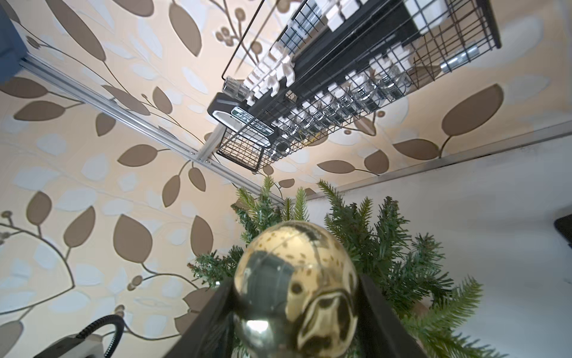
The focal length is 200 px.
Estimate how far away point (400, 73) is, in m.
0.181
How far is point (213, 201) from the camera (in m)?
0.836
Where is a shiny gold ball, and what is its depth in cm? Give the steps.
Pixel: (295, 275)
Edges: (234, 289), (356, 289)
Apparent size = 356 - 234 = 122 px
Actual size ≈ 4.9 cm
Distance = focal length · actual size / apparent size = 200 · 4.9 / 122 = 8.0 cm
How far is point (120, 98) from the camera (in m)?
0.653
